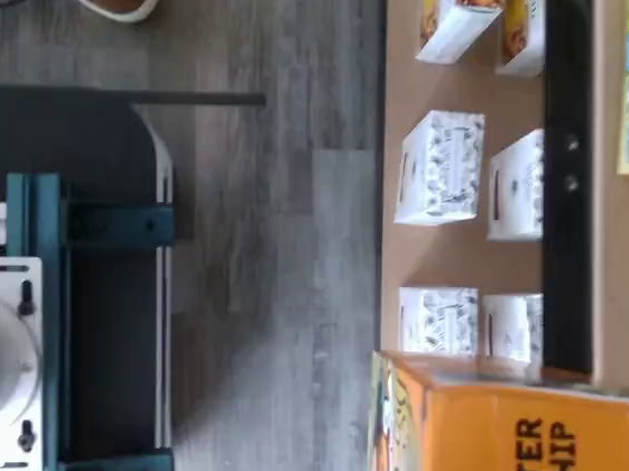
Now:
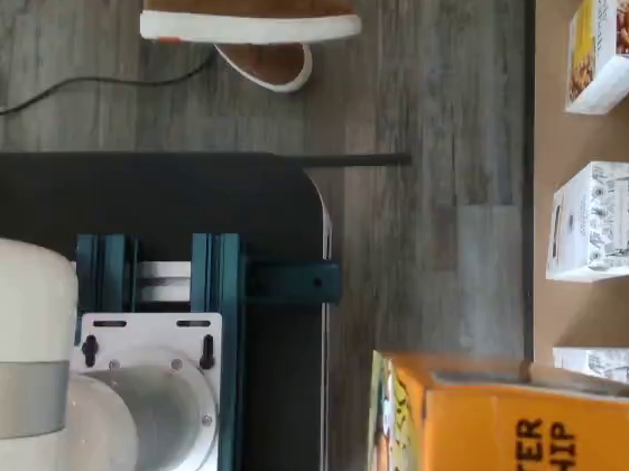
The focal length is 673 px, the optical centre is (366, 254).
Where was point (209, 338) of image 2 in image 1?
[27, 283]
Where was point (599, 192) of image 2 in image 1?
[436, 141]
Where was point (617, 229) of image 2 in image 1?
[452, 176]
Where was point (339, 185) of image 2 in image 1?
[189, 124]
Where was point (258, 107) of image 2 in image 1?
[100, 36]
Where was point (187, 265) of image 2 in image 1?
[3, 206]
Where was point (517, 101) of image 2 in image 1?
[372, 45]
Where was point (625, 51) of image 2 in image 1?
[463, 2]
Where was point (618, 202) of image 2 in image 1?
[454, 151]
